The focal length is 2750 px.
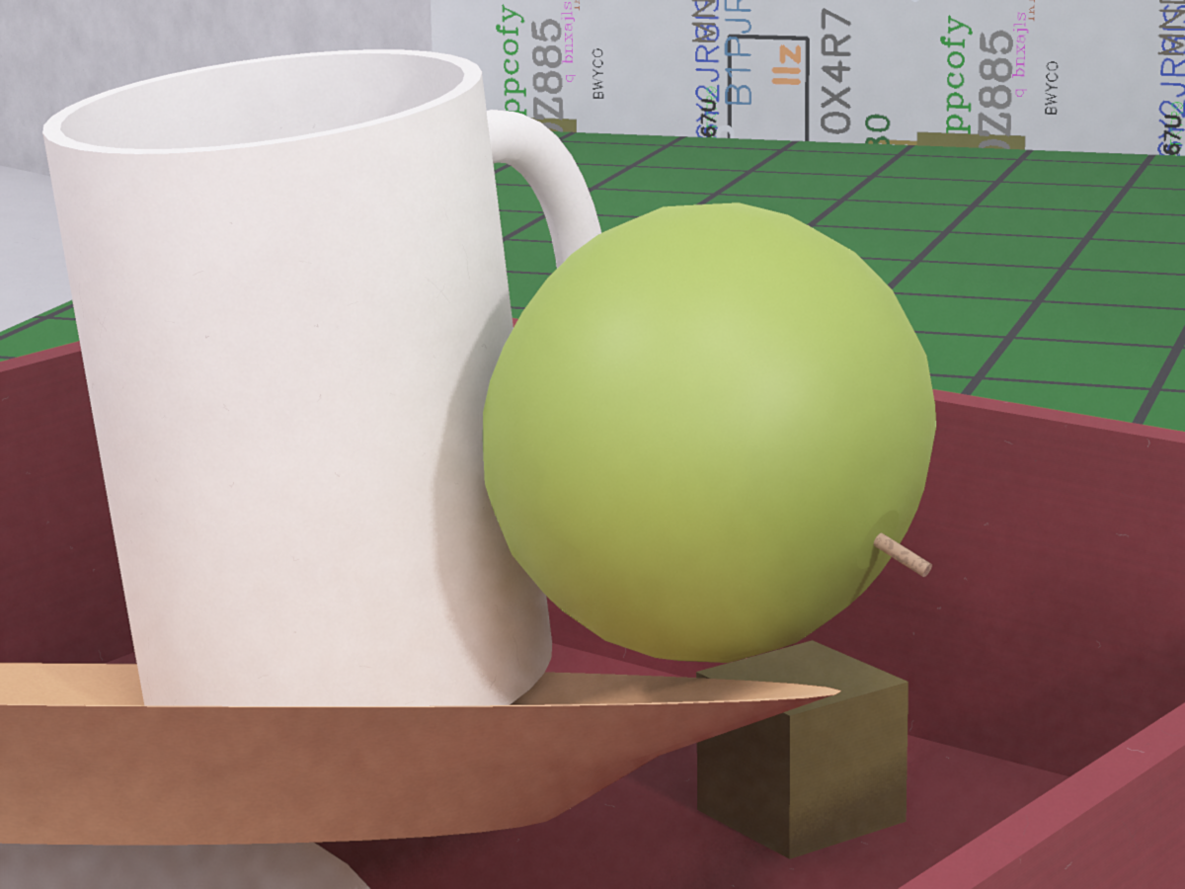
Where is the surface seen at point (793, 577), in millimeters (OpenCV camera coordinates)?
(33, 22, 449)

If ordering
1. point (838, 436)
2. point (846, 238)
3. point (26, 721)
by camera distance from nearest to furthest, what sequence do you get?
point (26, 721) < point (838, 436) < point (846, 238)

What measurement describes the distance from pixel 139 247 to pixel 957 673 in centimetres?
19.4

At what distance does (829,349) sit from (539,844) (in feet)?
0.413

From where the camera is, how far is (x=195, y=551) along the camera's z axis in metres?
0.477

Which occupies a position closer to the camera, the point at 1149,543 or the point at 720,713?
the point at 720,713

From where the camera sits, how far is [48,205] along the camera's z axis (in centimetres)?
492.3

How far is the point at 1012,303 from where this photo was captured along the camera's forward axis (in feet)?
3.116

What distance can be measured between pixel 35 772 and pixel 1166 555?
0.248 m

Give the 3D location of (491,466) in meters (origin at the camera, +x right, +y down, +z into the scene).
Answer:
(-0.017, 0.004, 0.464)

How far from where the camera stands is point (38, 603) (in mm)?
596

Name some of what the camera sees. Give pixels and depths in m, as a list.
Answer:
- mug (306, 372): 0.462 m

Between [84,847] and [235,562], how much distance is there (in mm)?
57

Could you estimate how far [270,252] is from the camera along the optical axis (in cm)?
45.4

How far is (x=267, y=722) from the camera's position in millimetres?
333

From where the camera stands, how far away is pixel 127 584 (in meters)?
0.498

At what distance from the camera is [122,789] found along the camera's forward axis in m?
0.353

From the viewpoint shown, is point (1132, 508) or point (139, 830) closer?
point (139, 830)
